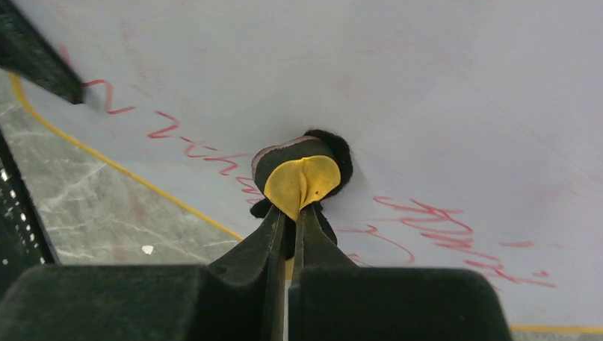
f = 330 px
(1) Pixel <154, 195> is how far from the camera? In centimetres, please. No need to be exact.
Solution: About 30 cm.
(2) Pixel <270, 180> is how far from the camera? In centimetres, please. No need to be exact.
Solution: About 13 cm.
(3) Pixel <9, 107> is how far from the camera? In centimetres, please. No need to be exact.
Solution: About 29 cm.
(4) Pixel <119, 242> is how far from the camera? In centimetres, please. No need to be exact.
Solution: About 30 cm.
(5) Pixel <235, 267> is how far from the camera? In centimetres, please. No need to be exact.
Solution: About 8 cm.
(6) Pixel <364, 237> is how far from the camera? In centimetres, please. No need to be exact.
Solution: About 20 cm.
